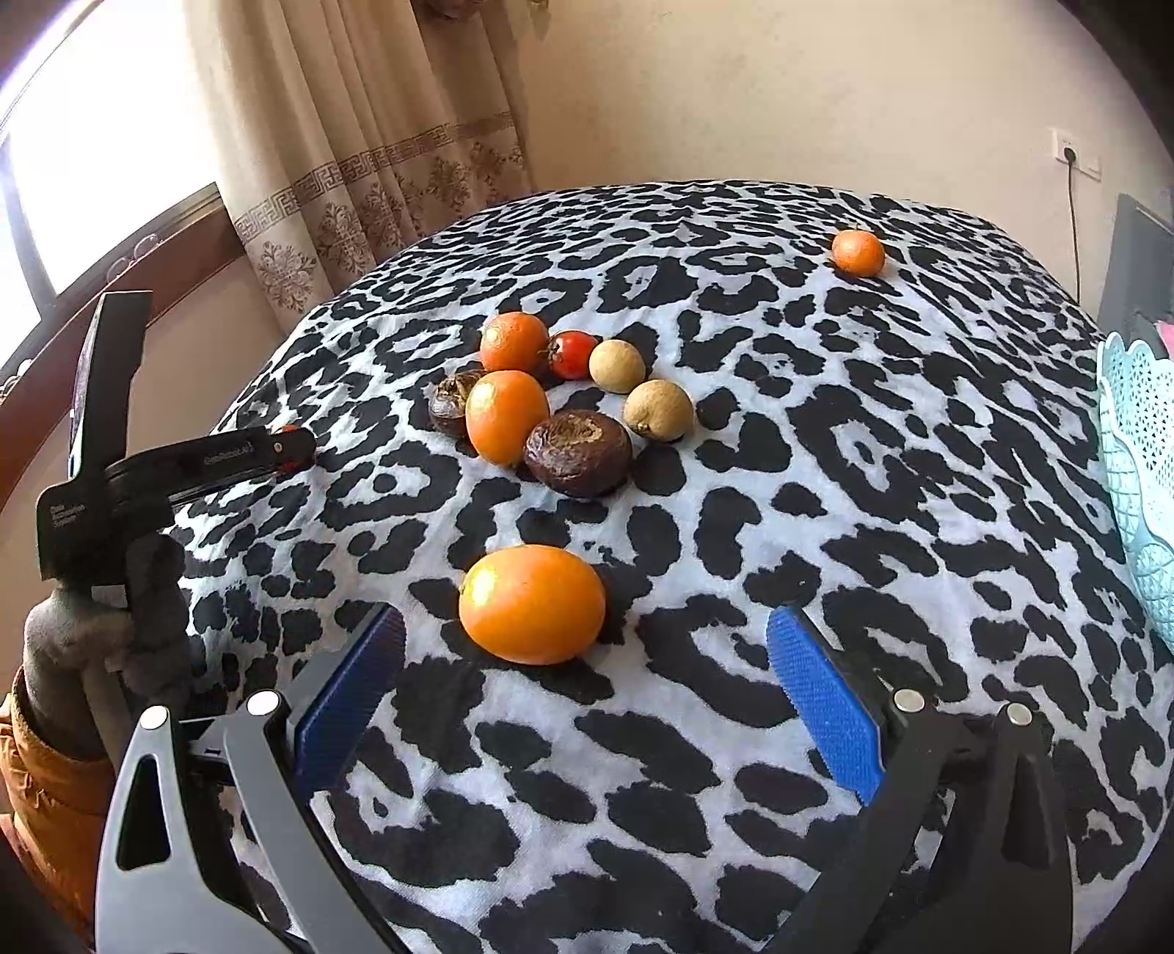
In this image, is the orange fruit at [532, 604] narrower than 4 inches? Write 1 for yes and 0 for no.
1
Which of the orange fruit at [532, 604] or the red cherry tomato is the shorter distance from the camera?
The orange fruit is closest.
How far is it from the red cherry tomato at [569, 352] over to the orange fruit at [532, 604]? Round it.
Best guess: 6 inches.
